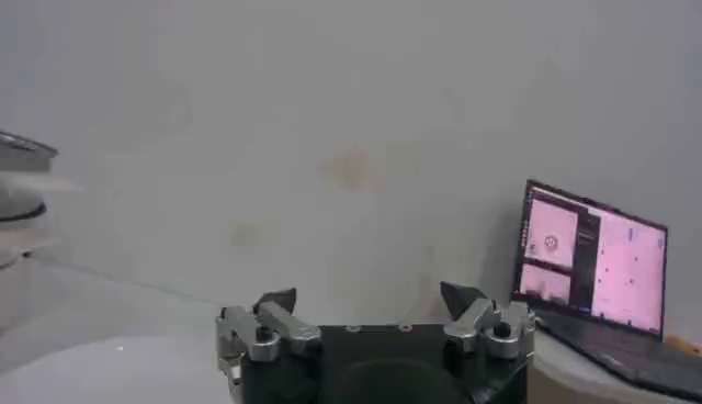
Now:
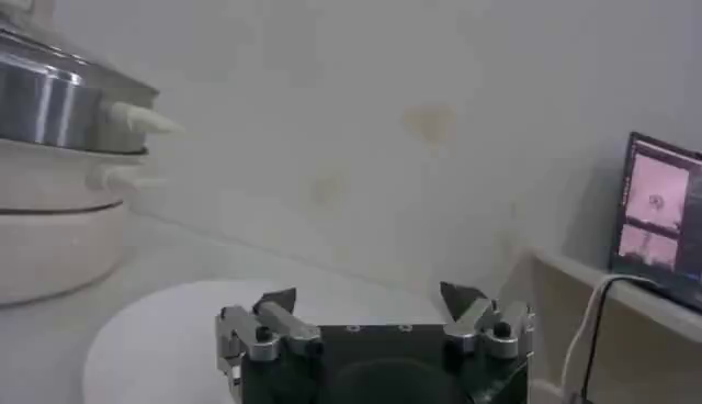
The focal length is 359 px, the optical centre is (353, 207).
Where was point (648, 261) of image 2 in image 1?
[545, 297]
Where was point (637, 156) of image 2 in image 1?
[534, 201]
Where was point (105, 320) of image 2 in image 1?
out of view
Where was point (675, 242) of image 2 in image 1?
[568, 278]
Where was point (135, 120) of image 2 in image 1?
[18, 189]
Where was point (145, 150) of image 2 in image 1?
[42, 208]
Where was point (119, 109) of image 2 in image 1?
[2, 178]
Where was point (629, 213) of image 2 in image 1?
[527, 254]
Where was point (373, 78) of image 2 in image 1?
[293, 129]
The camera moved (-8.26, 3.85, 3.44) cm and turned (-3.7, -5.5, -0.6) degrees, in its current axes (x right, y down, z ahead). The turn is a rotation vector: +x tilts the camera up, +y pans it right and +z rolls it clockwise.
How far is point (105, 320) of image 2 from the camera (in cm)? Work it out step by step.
Match in image 1: out of view, so can't triangulate
Estimated depth ≈ 33.6 cm
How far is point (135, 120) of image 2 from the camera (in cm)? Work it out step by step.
Match in image 1: (18, 189)
Lens distortion: small
Corrected for the turn = (18, 189) rotated by (3.7, 5.5, 0.6) degrees = (76, 165)
Parallax in x = 76 − 135 = -59 px
Pixels from centre = 76 − 353 = -277 px
Depth = (focal length × move right − pixels from centre × move ahead) / parallax = (359 × (-8.26) − (-277) × 3.44) / (-59) = (-2965.34 − (-952.88)) / (-59) = -2012.46 / (-59) = 34.1 cm
